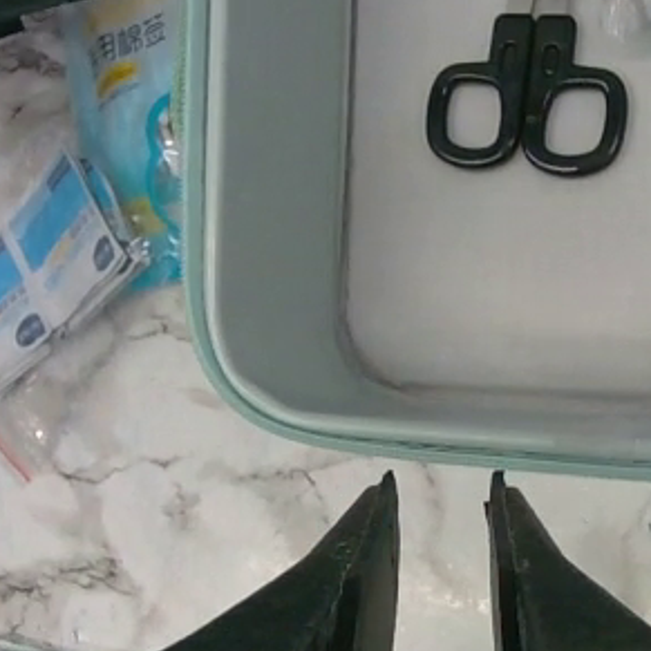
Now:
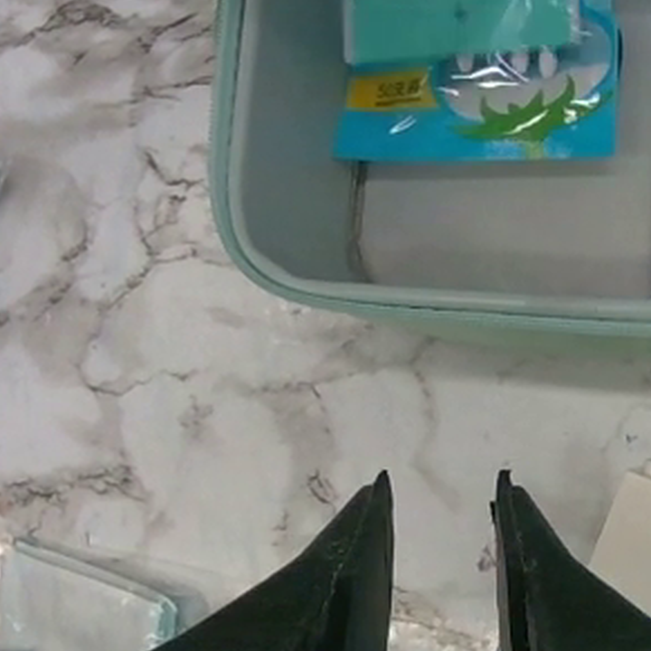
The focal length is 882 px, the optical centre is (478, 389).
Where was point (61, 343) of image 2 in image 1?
[27, 428]
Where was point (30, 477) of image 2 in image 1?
[7, 571]
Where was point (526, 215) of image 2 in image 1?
[530, 289]
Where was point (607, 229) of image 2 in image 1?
[620, 305]
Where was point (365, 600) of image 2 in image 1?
on the gripper
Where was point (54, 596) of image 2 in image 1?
out of view
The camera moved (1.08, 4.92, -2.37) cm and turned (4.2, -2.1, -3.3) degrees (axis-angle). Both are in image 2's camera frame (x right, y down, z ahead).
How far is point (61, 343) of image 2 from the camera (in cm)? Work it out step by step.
Same point in image 1: (27, 428)
Lens distortion: small
Corrected for the turn = (27, 428) rotated by (-4.2, 2.1, 3.3) degrees = (62, 467)
Parallax in y = 467 - 343 = 124 px
Pixels from centre = 467 - 389 = 78 px
Depth = (focal length × move down - pixels from centre × move ahead) / parallax = (882 × 4.92 - 78 × (-2.37)) / 124 = (4339.44 - (-184.86)) / 124 = 4524.3 / 124 = 36.5 cm
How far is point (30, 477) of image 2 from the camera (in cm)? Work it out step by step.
Same point in image 1: (7, 571)
Lens distortion: small
Corrected for the turn = (7, 571) rotated by (-4.2, 2.1, 3.3) degrees = (29, 609)
Parallax in y = 609 - 477 = 132 px
Pixels from centre = 609 - 389 = 220 px
Depth = (focal length × move down - pixels from centre × move ahead) / parallax = (882 × 4.92 - 220 × (-2.37)) / 132 = (4339.44 - (-521.4)) / 132 = 4860.84 / 132 = 36.8 cm
